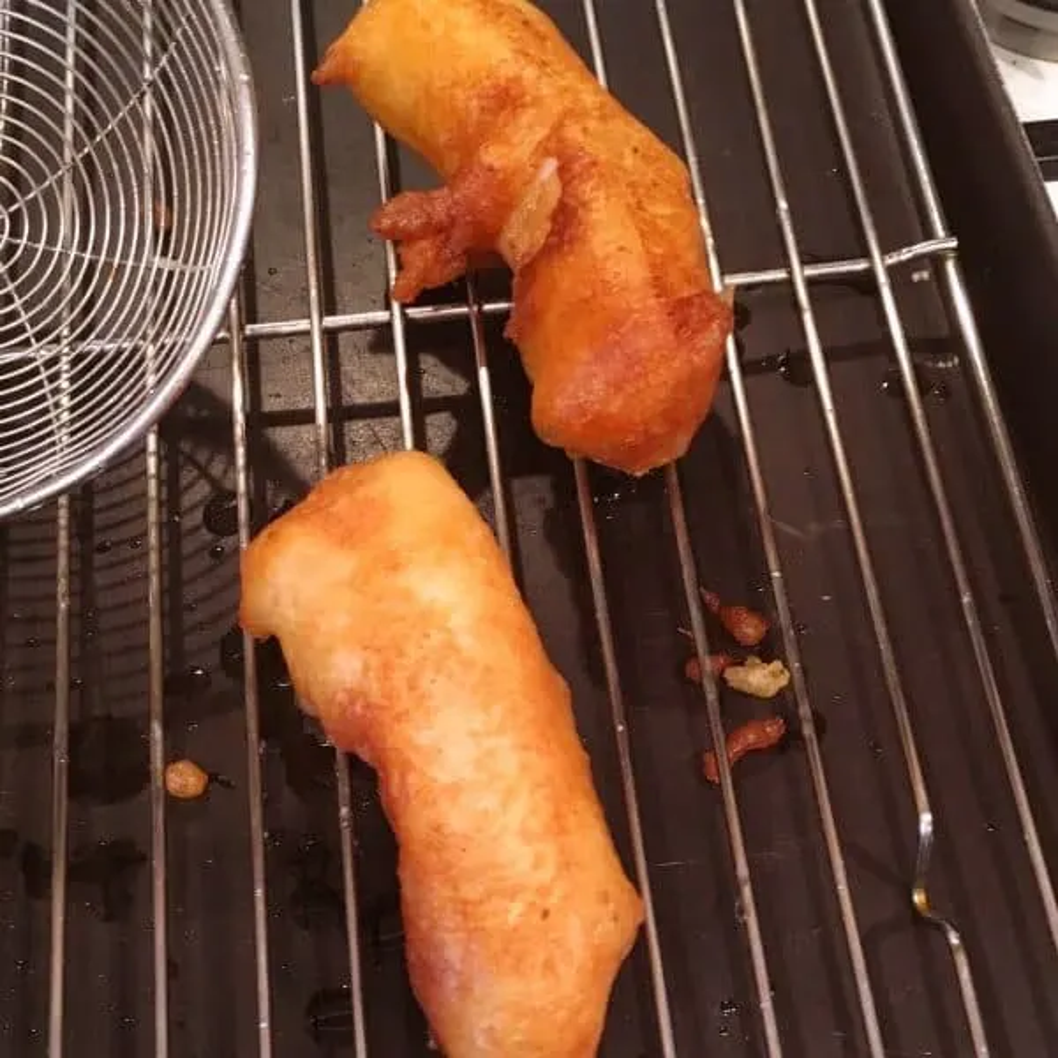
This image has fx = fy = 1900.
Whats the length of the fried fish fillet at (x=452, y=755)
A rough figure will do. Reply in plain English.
Looks like 0.11 m.
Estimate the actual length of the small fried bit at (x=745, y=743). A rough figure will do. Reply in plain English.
0.02 m, roughly.
